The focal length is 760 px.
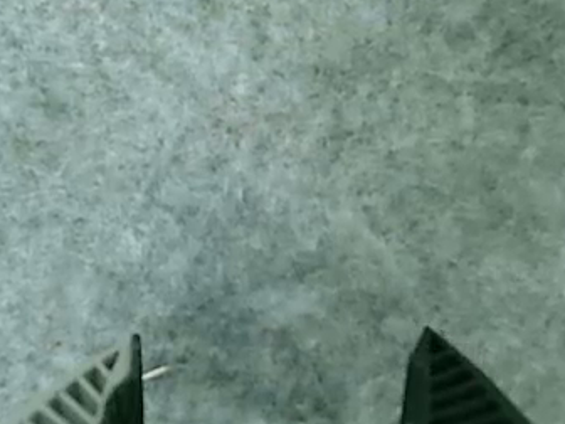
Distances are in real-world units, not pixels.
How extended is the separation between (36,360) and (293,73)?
2.52 inches

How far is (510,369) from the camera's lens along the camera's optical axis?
13.5 cm

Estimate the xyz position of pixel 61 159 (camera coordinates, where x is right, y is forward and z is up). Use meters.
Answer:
(-0.036, 0.123, 0.009)

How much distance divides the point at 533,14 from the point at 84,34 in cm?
7.5

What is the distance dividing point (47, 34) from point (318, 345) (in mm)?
68

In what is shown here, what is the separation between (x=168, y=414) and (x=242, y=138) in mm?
48

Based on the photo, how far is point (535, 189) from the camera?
0.13m

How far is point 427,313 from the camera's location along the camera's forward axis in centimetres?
13.2

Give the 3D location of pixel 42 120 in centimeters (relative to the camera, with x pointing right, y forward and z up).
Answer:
(-3.9, 12.2, 1.5)

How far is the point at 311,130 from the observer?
128 millimetres

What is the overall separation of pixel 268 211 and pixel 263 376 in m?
0.03

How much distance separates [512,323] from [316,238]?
0.04 m

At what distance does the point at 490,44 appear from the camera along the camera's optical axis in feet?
0.43

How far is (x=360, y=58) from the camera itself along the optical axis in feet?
0.42

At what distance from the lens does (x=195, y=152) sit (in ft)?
0.41

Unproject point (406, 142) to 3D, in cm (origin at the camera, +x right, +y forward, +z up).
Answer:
(2.1, 13.0, 1.2)

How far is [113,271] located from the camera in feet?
0.41

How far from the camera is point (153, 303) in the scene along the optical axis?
0.12 meters
